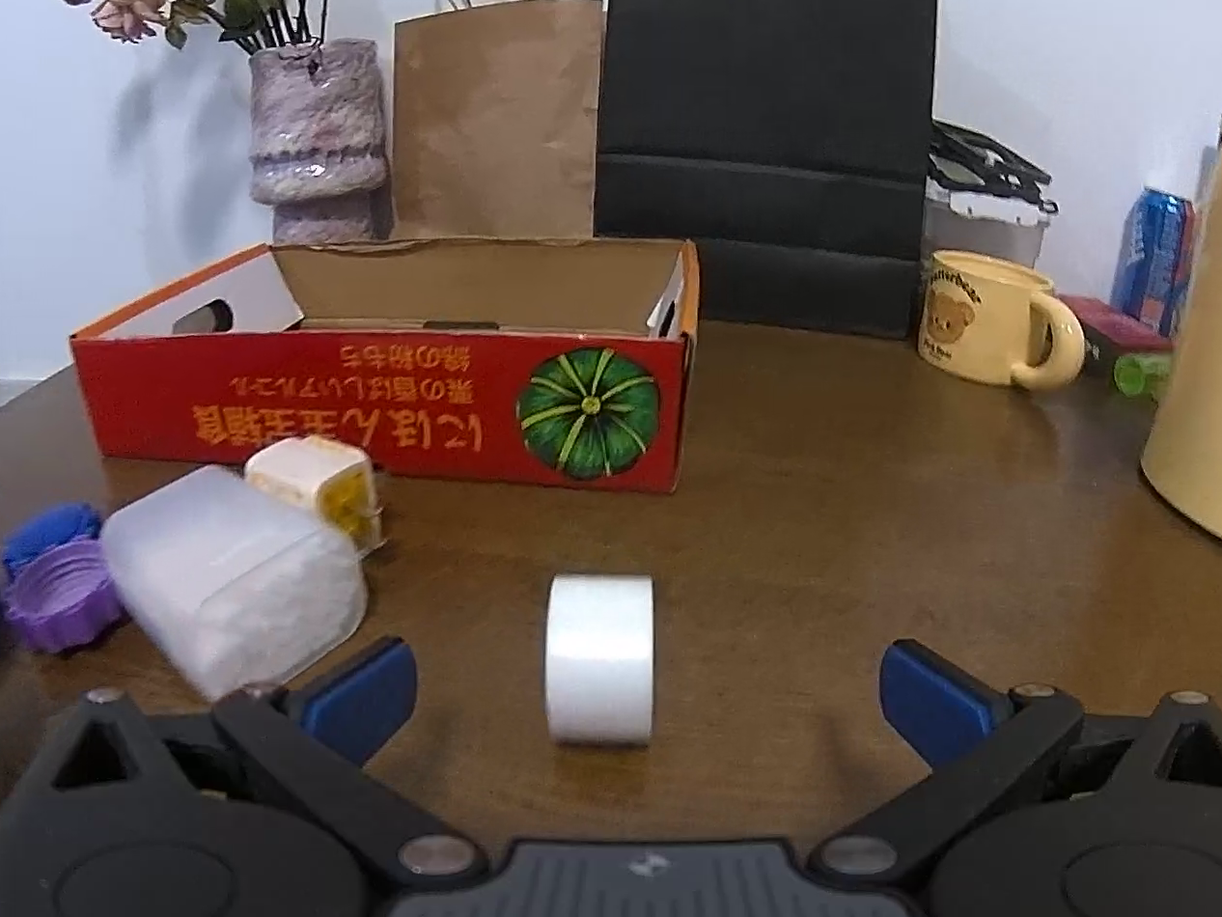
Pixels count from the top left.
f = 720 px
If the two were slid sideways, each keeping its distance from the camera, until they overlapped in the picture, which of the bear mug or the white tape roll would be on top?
the white tape roll
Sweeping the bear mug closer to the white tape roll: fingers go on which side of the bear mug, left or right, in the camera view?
right
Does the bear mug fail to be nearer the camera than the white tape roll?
yes
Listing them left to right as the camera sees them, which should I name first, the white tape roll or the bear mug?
the white tape roll
